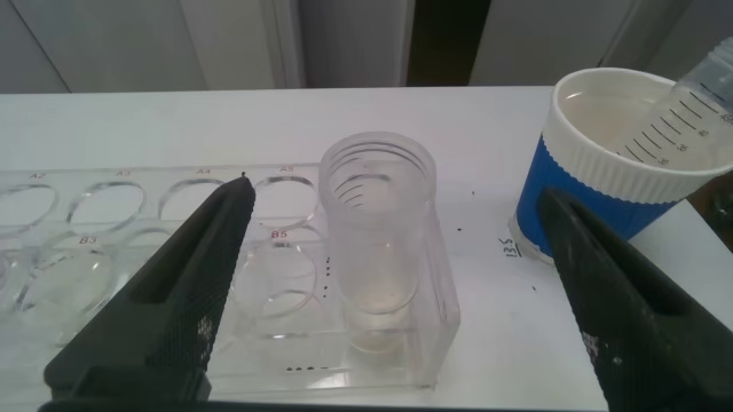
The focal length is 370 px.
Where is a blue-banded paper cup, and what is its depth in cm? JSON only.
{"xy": [630, 190], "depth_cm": 15.3}
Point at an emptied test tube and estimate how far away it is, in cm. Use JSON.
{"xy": [378, 166], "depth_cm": 10.0}
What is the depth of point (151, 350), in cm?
6.4
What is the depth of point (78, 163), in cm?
25.4
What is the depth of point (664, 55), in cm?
138.7
